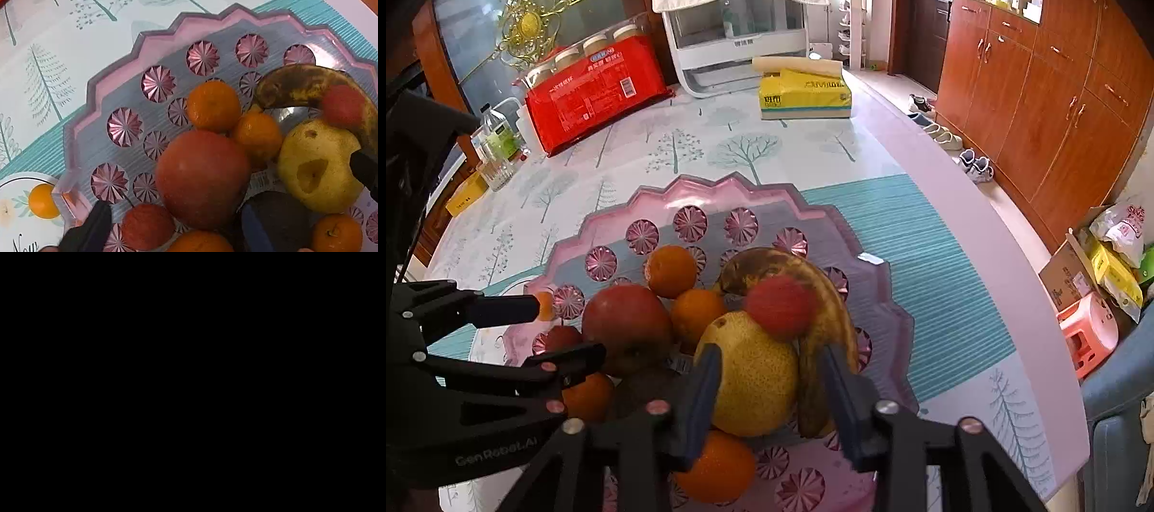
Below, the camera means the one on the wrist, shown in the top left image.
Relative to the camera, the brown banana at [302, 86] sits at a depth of 15.8 cm.
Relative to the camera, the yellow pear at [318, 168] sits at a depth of 13.8 cm.
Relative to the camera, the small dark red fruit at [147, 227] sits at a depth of 13.7 cm.
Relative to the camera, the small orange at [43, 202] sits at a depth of 18.1 cm.
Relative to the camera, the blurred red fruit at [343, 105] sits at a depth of 13.0 cm.
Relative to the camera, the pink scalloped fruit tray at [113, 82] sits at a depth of 16.3 cm.
